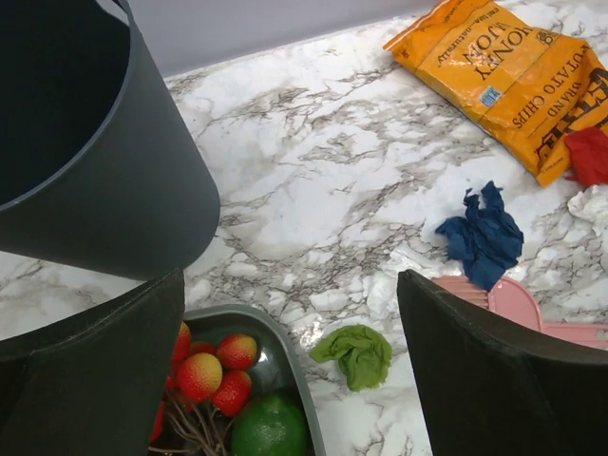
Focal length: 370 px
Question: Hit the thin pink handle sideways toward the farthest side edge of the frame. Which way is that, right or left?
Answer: Left

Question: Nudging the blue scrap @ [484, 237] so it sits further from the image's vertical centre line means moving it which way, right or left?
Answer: Right

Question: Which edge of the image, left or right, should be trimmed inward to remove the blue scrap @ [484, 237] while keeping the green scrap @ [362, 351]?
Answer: Right

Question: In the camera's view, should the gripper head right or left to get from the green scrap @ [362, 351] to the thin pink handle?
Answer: Right

